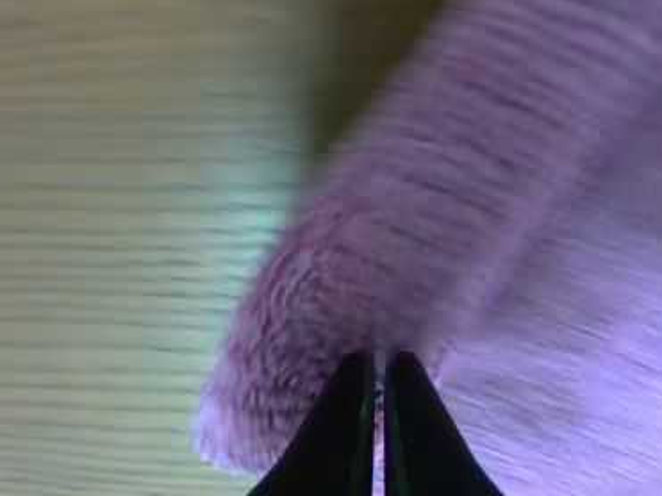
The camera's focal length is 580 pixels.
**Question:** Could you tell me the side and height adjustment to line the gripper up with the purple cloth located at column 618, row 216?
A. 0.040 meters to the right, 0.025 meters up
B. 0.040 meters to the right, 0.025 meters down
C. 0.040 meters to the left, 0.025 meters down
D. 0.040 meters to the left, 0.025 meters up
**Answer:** A

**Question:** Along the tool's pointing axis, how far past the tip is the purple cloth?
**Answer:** 0.011 meters

